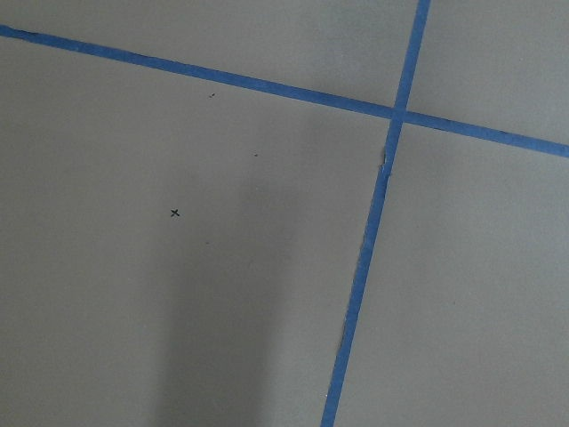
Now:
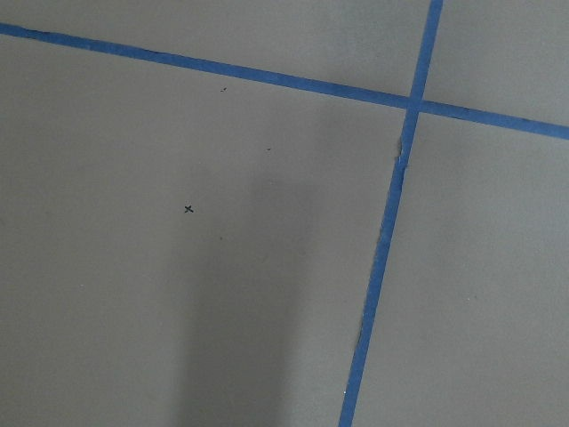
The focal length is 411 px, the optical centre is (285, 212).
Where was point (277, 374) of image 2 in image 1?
[261, 378]
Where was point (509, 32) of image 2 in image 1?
[490, 47]
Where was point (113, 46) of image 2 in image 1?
[102, 49]
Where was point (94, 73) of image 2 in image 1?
[82, 75]
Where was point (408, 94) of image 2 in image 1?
[393, 105]
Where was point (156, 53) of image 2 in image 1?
[145, 57]
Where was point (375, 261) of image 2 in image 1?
[358, 266]
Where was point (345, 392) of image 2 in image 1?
[327, 395]
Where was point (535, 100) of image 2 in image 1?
[513, 114]
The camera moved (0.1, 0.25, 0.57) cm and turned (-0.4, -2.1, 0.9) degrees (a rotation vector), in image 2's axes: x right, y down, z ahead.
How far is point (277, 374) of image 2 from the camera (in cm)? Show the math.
Match in image 1: (261, 378)
Lens distortion: small
Without the rotation = (261, 378) rotated by (0.4, 2.1, -0.9) degrees = (279, 375)
Parallax in x = 279 - 277 = 2 px, too small to triangulate
Depth by eye ~ 34.4 cm
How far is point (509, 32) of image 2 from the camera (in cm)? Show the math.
Match in image 1: (490, 47)
Lens distortion: small
Without the rotation = (490, 47) rotated by (0.4, 2.1, -0.9) degrees = (507, 37)
Parallax in y = 37 - 32 = 5 px, too small to triangulate
Depth by eye ~ 33.9 cm
